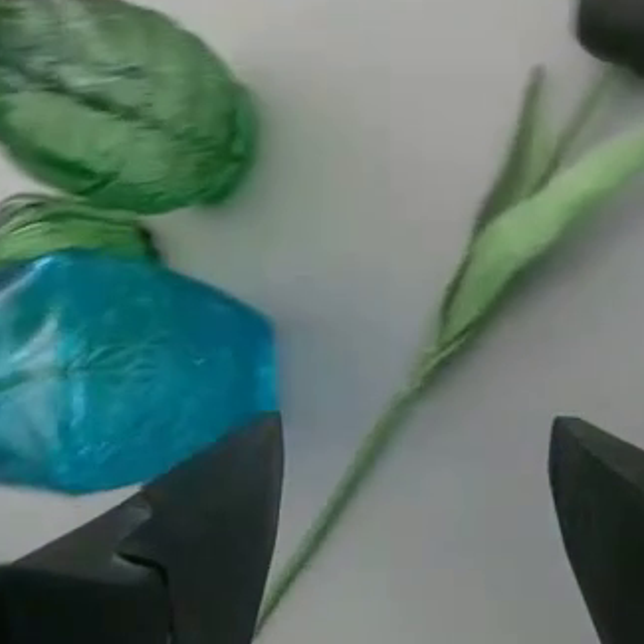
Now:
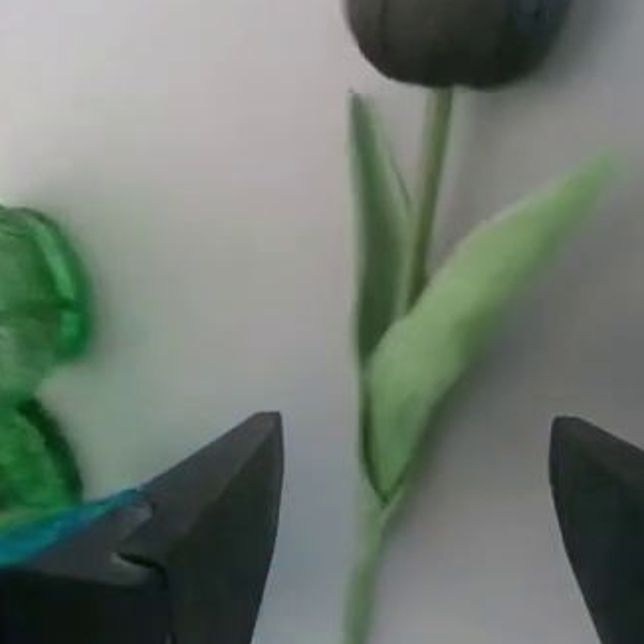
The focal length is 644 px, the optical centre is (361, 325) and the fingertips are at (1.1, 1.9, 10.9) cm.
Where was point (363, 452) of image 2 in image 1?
[445, 303]
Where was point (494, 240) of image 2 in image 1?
[613, 150]
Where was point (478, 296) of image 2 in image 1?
[588, 187]
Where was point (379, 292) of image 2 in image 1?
[510, 184]
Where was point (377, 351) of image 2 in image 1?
[492, 222]
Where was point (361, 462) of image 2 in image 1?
[440, 310]
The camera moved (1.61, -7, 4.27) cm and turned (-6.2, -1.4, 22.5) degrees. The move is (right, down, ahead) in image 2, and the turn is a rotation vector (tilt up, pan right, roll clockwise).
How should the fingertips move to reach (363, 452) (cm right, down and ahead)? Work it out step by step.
Same point in image 1: (445, 303)
Lens distortion: small
With the camera's turn undone = (445, 303) rotated by (6.2, 1.4, -22.5) degrees = (433, 200)
Shift in y = 200 - 452 = -252 px
Pixels from centre = 200 - 325 = -125 px
Depth = (focal length * move down - pixels from centre * move ahead) / shift = (644 * (-7) - (-125) * 4.27) / (-252) = (-4508 - (-533.75)) / (-252) = -3974.25 / (-252) = 15.8 cm
Right of the camera = (x - centre x) * depth / focal length = (363 - 361) * 15.8 / 644 = 0.0 cm
Down from the camera = (y - centre y) * depth / focal length = (452 - 325) * 15.8 / 644 = 3.1 cm
From the fingertips = (right, down, depth) - fingertips = (0.0, 3.1, 15.8) - (1.1, 1.9, 10.9) = (-1.1, 1.2, 4.9) cm
Between the fingers? no
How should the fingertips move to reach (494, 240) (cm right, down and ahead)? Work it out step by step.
Same point in image 1: (613, 150)
Lens distortion: small
With the camera's turn undone = (613, 150) rotated by (6.2, 1.4, -22.5) degrees = (537, -20)
Shift in y = -20 - 240 = -260 px
Pixels from centre = -20 - 325 = -345 px
Depth = (focal length * move down - pixels from centre * move ahead) / shift = (644 * (-7) - (-345) * 4.27) / (-260) = (-4508 - (-1473.15)) / (-260) = -3034.85 / (-260) = 11.7 cm
Right of the camera = (x - centre x) * depth / focal length = (494 - 361) * 11.7 / 644 = 2.4 cm
Down from the camera = (y - centre y) * depth / focal length = (240 - 325) * 11.7 / 644 = -1.5 cm
From the fingertips = (right, down, depth) - fingertips = (2.4, -1.5, 11.7) - (1.1, 1.9, 10.9) = (1.3, -3.4, 0.8) cm
Between the fingers? no
